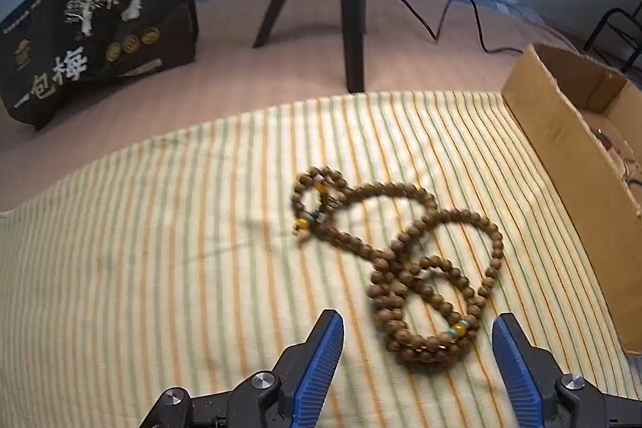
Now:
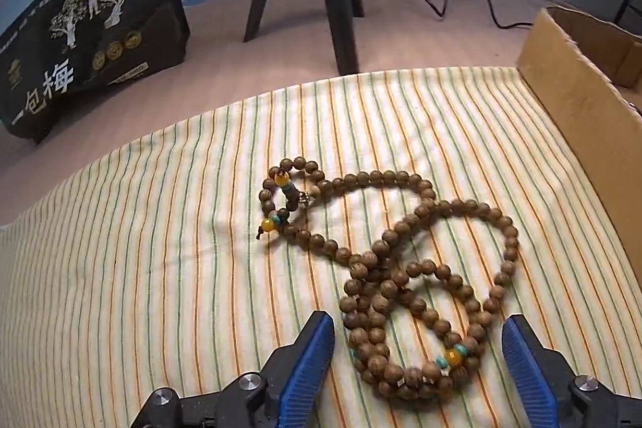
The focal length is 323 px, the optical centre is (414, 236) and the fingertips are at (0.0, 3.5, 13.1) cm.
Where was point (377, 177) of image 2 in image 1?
[390, 187]
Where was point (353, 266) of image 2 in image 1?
[375, 259]
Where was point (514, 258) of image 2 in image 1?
[500, 256]
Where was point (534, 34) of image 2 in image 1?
[521, 69]
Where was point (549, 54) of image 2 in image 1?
[533, 88]
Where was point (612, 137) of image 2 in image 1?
[580, 163]
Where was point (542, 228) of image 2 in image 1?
[520, 235]
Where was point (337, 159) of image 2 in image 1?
[355, 170]
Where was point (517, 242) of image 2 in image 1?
[501, 244]
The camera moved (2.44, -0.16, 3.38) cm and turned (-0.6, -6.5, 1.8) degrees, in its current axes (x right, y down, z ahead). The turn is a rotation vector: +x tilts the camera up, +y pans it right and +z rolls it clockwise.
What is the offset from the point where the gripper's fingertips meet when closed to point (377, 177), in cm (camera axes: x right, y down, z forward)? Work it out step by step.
Match in image 1: (390, 187)
Lens distortion: small
Corrected for the turn = (390, 187) rotated by (0.6, 6.5, -1.8) degrees = (425, 184)
Shift in x = 425 - 377 = 48 px
Pixels from centre = 425 - 414 = 11 px
Depth = (focal length * move right - pixels from centre * move ahead) / shift = (323 * 2.44 - 11 * 3.38) / 48 = (788.12 - 37.18) / 48 = 750.94 / 48 = 15.6 cm
Right of the camera = (x - centre x) * depth / focal length = (377 - 414) * 15.6 / 323 = -1.8 cm
Down from the camera = (y - centre y) * depth / focal length = (177 - 236) * 15.6 / 323 = -2.8 cm
From the fingertips = (right, down, depth) - fingertips = (-1.8, -2.8, 15.6) - (0.0, 3.5, 13.1) = (-1.8, -6.3, 2.5) cm
Is that point where the fingertips would close? no
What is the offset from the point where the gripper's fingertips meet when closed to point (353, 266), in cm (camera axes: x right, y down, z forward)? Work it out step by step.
Match in image 1: (375, 259)
Lens distortion: small
Corrected for the turn = (375, 259) rotated by (0.6, 6.5, -1.8) degrees = (413, 256)
Shift in x = 413 - 353 = 60 px
Pixels from centre = 413 - 414 = -1 px
Depth = (focal length * move right - pixels from centre * move ahead) / shift = (323 * 2.44 - (-1) * 3.38) / 60 = (788.12 - (-3.38)) / 60 = 791.5 / 60 = 13.2 cm
Right of the camera = (x - centre x) * depth / focal length = (353 - 414) * 13.2 / 323 = -2.5 cm
Down from the camera = (y - centre y) * depth / focal length = (266 - 236) * 13.2 / 323 = 1.2 cm
From the fingertips = (right, down, depth) - fingertips = (-2.5, 1.2, 13.2) - (0.0, 3.5, 13.1) = (-2.5, -2.3, 0.1) cm
Is that point where the fingertips would close? no
